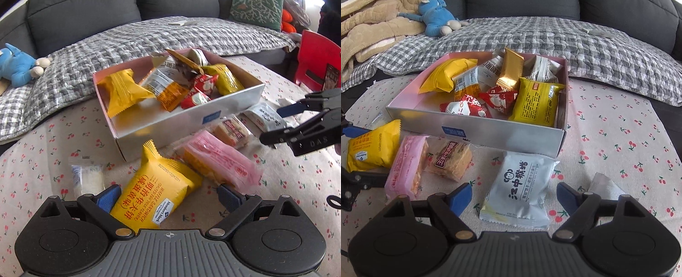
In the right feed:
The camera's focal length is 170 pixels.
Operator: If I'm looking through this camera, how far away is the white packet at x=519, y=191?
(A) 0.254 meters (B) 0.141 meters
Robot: B
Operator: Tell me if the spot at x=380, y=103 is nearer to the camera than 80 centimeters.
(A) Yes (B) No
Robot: A
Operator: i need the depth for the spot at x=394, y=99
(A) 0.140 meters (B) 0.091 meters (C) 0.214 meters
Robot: C
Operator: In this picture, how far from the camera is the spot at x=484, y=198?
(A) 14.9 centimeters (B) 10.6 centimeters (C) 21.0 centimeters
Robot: A
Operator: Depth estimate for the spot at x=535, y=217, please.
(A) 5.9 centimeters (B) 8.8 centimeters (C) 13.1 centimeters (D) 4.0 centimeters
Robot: C
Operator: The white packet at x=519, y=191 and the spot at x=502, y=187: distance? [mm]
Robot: 16 millimeters
